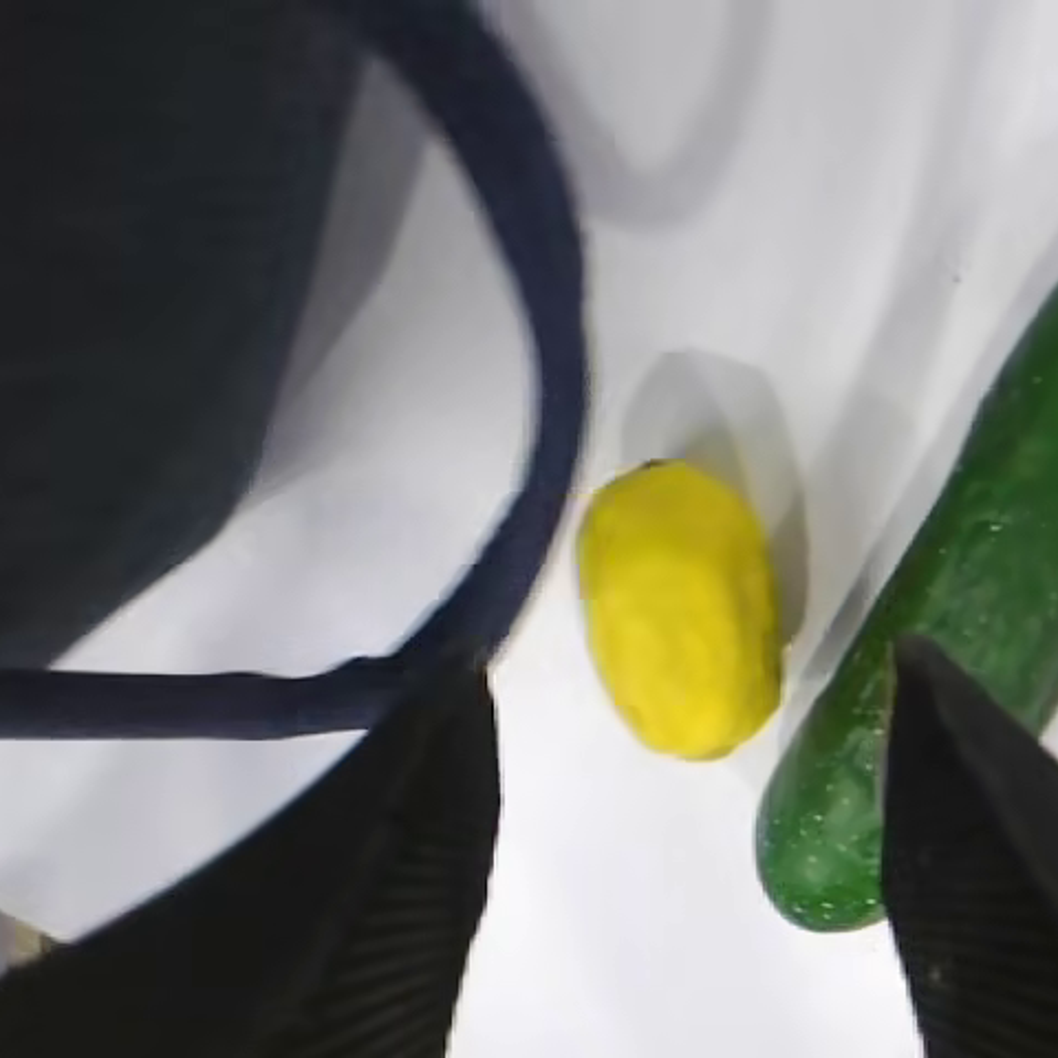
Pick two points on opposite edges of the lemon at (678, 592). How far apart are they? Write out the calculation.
Physical size ≈ 7.6 cm
Edges: (658, 464), (705, 758)
Apparent size = √((705 - 658)² + (758 - 464)²) = 298 px
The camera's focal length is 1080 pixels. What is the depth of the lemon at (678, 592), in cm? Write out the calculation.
Distance from the camera = focal length × physical size / apparent size = 1080 × 7.6 / 298 = 27.5 cm
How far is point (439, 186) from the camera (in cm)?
32.5
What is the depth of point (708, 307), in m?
0.293
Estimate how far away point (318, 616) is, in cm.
38.5
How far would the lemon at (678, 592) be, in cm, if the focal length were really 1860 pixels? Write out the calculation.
Distance from the camera = focal length × physical size / apparent size = 1860 × 7.6 / 298 = 47.4 cm
